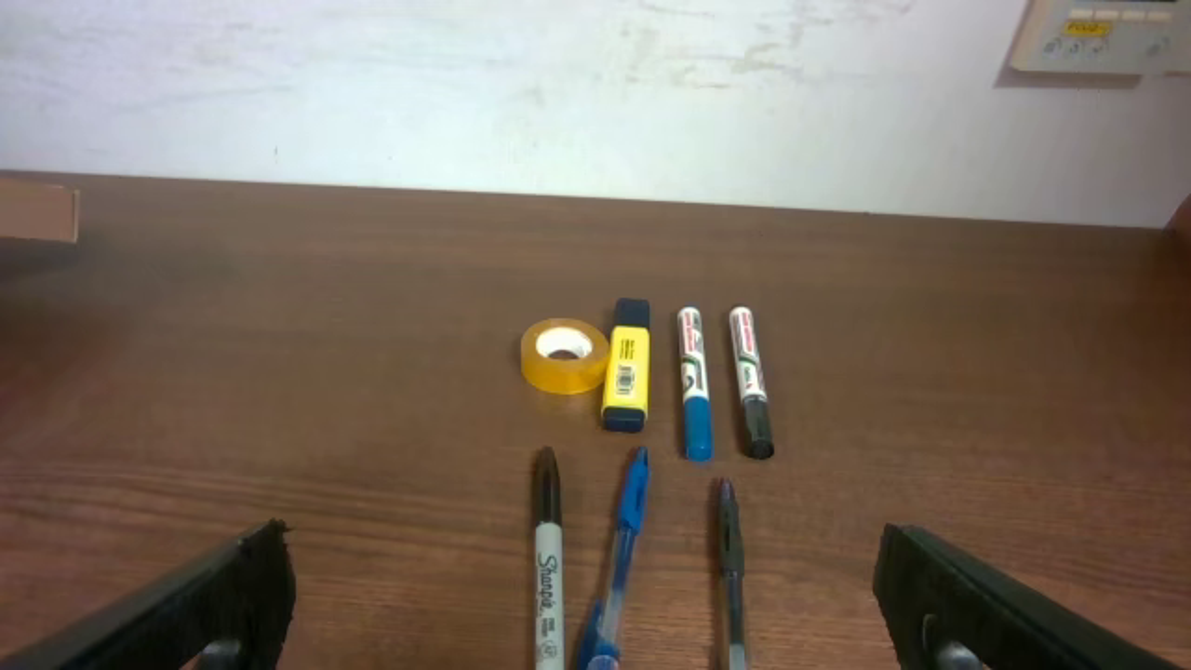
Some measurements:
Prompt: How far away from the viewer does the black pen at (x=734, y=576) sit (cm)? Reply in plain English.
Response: From where the picture was taken, the black pen at (x=734, y=576) is about 26.7 cm away.

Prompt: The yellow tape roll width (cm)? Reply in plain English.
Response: The yellow tape roll has a width of 5.3 cm.

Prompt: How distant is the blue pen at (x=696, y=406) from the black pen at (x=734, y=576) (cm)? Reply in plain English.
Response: The distance separating the black pen at (x=734, y=576) and the blue pen at (x=696, y=406) is roughly 10.2 cm.

